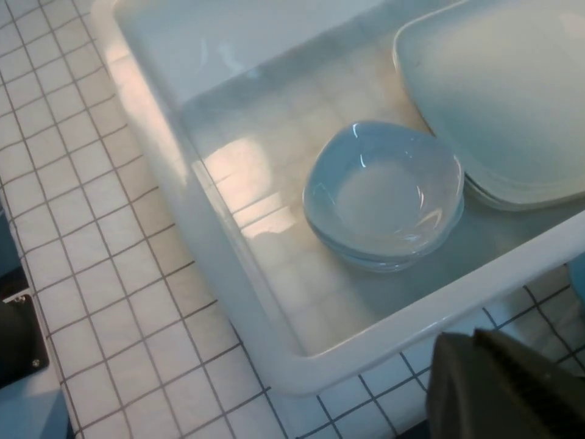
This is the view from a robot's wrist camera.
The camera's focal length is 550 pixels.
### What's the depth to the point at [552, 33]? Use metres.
0.562 metres.

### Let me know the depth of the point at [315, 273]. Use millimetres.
512 millimetres.

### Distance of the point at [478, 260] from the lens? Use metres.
0.499 metres.

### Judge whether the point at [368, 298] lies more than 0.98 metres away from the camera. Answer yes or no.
No.

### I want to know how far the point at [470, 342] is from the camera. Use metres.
0.104 metres.

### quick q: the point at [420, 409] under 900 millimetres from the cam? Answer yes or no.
Yes.

